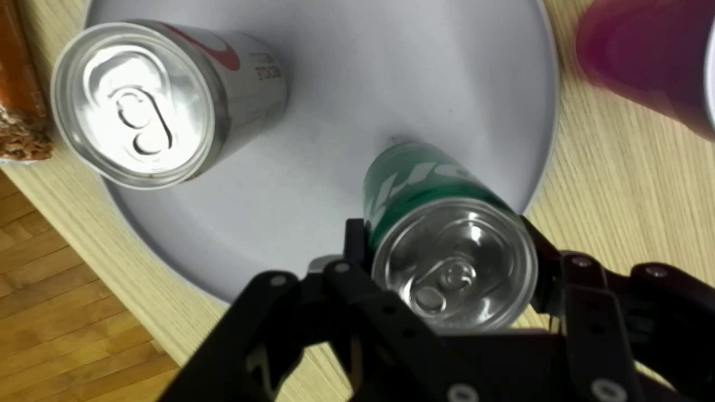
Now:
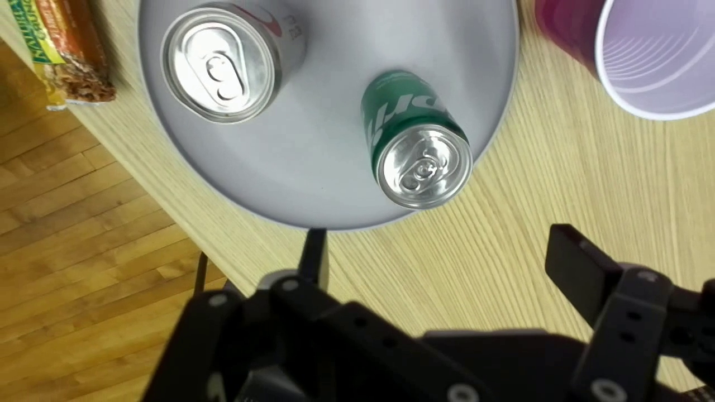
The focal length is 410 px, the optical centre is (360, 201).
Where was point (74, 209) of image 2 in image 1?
[69, 274]
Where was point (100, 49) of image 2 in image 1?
[36, 98]
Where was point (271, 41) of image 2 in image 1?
[214, 75]
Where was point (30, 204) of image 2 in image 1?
[25, 269]
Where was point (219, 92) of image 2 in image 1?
[136, 144]
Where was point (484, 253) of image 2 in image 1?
hidden
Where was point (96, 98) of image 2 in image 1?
[27, 156]
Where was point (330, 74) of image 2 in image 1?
[319, 128]
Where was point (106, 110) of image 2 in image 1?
[46, 171]
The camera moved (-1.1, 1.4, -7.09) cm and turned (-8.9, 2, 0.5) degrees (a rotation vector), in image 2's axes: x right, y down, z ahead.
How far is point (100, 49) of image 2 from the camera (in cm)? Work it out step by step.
In image 1: (36, 98)
Lens distortion: small
With the camera's turn undone = (36, 98) rotated by (8.9, -2, -0.5) degrees = (-8, 26)
Shift in x = -8 − 100 = -108 px
Pixels from centre = -8 − 360 = -368 px
Depth = (focal length × move right − pixels from centre × move ahead) / shift = (410 × (-1.1) − (-368) × (-7.09)) / (-108) = (-451 − 2609.12) / (-108) = -3060.12 / (-108) = 28.3 cm
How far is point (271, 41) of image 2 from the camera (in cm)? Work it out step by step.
In image 1: (214, 75)
Lens distortion: small
With the camera's turn undone = (214, 75) rotated by (8.9, -2, -0.5) degrees = (186, 0)
Shift in x = 186 − 271 = -85 px
Pixels from centre = 186 − 360 = -174 px
Depth = (focal length × move right − pixels from centre × move ahead) / shift = (410 × (-1.1) − (-174) × (-7.09)) / (-85) = (-451 − 1233.66) / (-85) = -1684.66 / (-85) = 19.8 cm
